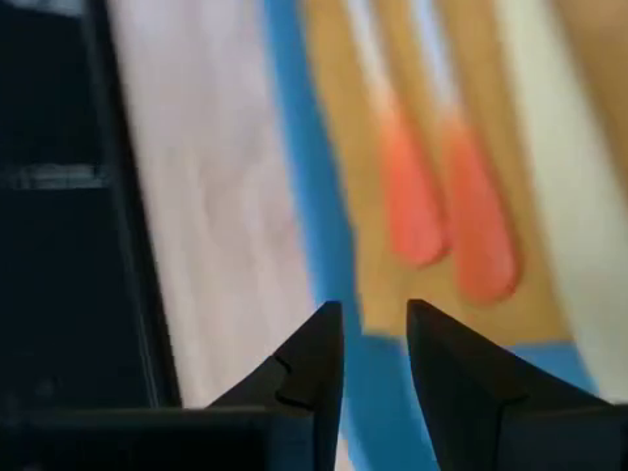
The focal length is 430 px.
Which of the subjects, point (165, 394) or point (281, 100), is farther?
point (165, 394)

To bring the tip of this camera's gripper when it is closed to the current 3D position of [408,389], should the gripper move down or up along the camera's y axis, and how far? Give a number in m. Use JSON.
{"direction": "down", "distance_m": 0.037}

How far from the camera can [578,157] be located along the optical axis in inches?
3.78

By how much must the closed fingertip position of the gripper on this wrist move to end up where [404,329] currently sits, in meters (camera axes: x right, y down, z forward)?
(0.016, 0.011, 0.033)

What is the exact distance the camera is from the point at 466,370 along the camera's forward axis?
0.067m

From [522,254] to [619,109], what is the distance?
0.040 m

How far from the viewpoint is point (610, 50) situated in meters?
0.092

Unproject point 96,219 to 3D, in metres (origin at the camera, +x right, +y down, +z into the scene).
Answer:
(-0.192, -0.014, 0.379)

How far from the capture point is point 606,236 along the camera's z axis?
0.302 feet

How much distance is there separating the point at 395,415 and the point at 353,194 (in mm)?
83

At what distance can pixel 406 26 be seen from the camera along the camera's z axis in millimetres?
132

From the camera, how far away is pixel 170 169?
1.050 feet

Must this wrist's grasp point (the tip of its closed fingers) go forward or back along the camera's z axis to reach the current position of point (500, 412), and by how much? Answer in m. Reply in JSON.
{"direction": "back", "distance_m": 0.052}

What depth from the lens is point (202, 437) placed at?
0.036m

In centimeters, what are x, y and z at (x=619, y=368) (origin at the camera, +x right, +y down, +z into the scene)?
(6.9, 3.0, 9.1)

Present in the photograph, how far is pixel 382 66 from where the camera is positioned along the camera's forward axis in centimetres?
14.1

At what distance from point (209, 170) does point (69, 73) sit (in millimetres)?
226

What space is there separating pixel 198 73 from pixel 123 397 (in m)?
0.264

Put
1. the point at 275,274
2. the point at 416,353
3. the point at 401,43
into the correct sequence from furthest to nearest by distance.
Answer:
the point at 275,274, the point at 401,43, the point at 416,353

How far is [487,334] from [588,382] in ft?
0.088

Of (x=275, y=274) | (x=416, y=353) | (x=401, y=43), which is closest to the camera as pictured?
(x=416, y=353)

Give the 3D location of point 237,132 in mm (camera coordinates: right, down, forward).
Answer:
(-43, -57, 239)

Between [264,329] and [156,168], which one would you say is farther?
[156,168]

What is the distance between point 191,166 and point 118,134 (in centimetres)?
13.0

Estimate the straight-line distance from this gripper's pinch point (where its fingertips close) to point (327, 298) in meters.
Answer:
0.051

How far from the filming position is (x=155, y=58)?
12.68 inches

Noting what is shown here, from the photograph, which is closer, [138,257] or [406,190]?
[406,190]
